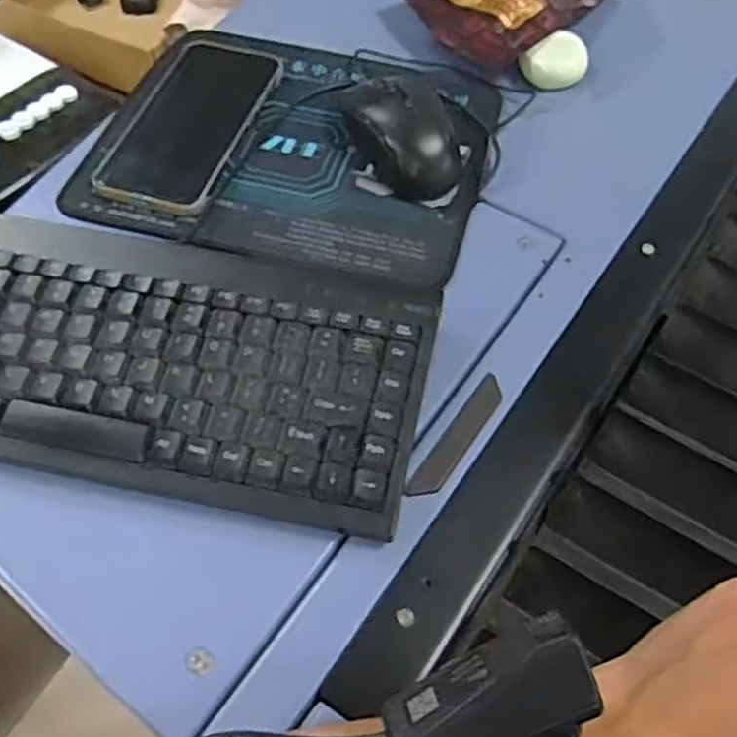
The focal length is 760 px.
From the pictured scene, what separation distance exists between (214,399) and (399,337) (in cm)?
10.1

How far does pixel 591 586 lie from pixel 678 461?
0.303 ft

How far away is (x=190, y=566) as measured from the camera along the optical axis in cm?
35.1

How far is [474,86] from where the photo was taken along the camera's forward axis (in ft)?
1.84

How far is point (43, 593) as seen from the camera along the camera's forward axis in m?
0.35

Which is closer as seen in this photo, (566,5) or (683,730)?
(683,730)

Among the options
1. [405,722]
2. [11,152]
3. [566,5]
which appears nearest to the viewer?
[405,722]

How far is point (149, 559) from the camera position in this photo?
35.2cm

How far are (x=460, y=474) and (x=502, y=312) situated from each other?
0.11 meters

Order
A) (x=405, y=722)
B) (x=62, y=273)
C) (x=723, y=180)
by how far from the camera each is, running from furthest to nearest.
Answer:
(x=723, y=180), (x=62, y=273), (x=405, y=722)

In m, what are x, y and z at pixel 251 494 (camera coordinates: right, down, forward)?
(-0.056, 0.061, 0.363)

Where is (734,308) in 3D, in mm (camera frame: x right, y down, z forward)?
(218, -35, 459)

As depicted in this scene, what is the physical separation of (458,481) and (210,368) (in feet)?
0.46

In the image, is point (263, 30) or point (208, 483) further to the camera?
point (263, 30)

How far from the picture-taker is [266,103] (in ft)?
1.78

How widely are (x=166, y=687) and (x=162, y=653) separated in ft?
0.05

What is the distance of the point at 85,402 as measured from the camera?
0.38m

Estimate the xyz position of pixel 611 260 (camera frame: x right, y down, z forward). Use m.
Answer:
(0.149, -0.066, 0.473)

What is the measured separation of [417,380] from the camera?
1.306ft

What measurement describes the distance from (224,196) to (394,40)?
22.1 cm

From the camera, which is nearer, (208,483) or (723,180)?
(208,483)

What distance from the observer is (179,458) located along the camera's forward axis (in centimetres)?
37.0

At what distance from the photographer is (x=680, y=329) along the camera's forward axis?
1.501 feet
